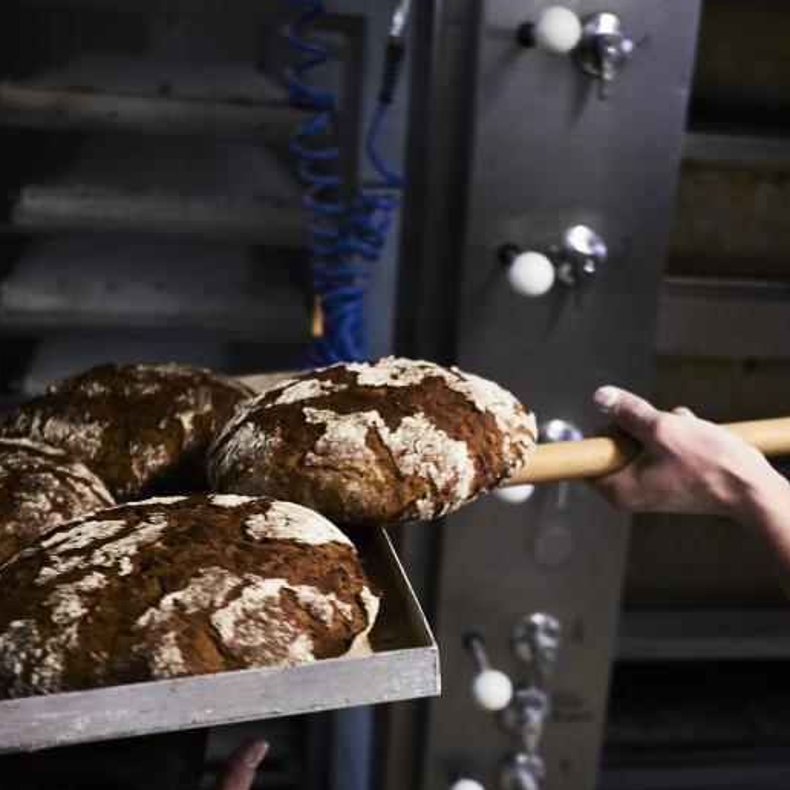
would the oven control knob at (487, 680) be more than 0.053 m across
no
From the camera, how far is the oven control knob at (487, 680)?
approx. 1.79 m
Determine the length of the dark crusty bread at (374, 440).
approx. 0.25 m
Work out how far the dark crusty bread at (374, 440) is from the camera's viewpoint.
approx. 1.24 m
